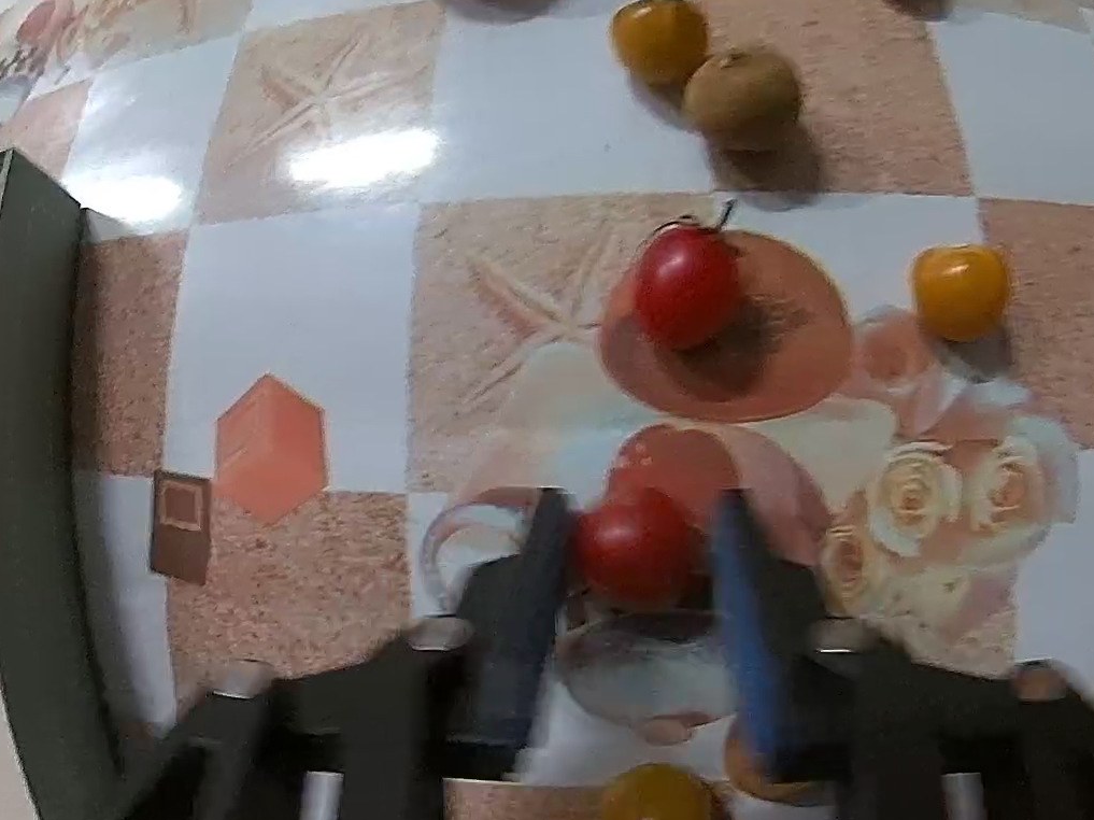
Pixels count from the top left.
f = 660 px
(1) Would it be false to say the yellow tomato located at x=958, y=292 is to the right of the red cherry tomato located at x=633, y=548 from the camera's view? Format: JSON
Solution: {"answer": "no"}
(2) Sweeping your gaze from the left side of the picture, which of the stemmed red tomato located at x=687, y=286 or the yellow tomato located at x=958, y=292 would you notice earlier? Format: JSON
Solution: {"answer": "the stemmed red tomato"}
